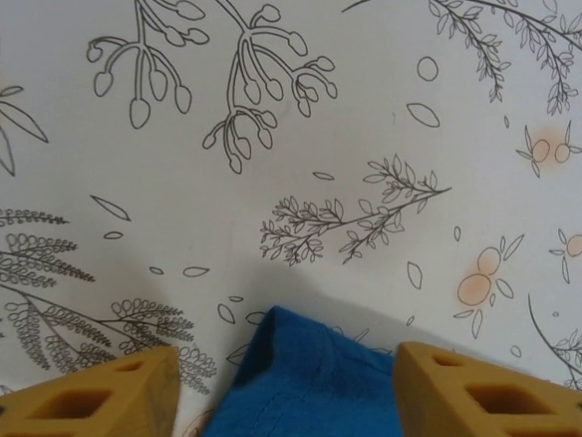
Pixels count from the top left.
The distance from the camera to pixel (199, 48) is 0.081 m.
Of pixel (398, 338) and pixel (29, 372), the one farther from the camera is pixel (398, 338).
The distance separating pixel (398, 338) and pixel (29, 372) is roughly 0.098 m.
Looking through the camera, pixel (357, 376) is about 0.113 m away.
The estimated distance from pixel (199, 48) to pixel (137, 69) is 0.014 m.
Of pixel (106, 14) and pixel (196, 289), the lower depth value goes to pixel (106, 14).
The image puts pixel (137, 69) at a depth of 0.079 m.
